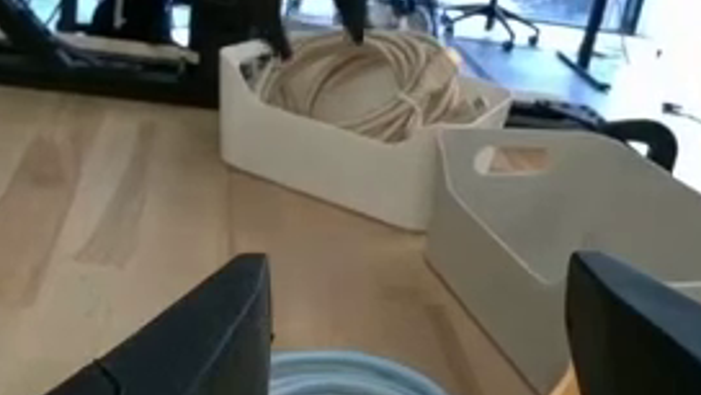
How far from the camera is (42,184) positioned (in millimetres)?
541

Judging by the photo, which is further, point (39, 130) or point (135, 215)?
point (39, 130)

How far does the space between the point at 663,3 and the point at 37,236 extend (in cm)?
463.4

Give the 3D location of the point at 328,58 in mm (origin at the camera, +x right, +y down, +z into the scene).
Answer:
(-16, -106, 630)

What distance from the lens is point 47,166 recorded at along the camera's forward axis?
565mm

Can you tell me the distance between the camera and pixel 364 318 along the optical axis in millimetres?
464

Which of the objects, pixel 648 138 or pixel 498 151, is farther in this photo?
pixel 648 138

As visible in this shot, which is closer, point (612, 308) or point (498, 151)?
point (612, 308)

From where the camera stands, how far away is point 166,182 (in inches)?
22.72

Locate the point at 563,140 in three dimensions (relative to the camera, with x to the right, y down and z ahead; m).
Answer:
(0.145, -0.039, 0.567)

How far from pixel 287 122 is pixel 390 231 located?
0.343 ft

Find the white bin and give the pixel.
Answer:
(313, 148)

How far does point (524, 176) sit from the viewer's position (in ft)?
1.850

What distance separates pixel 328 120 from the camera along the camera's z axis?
0.614 meters

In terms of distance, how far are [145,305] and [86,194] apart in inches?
5.13

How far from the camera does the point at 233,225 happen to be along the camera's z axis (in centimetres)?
53.5

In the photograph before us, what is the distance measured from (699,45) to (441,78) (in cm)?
444.0

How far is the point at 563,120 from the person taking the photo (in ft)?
2.685
